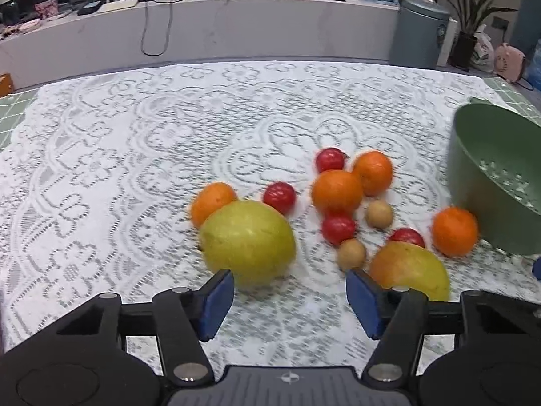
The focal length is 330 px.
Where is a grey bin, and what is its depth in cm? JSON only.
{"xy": [422, 22], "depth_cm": 128.4}
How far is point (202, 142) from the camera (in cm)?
37.4
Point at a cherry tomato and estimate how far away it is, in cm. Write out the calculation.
Position in the image: (278, 195)
Endpoints: (267, 187), (294, 204)
Apparent size = sqrt((294 - 267)^2 + (204 - 187)^2) = 32 px
True size: about 2.8 cm
Depth = focal length * true size / apparent size = 330 * 2.8 / 32 = 28.9 cm
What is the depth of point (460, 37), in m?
1.624
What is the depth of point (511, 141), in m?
0.352
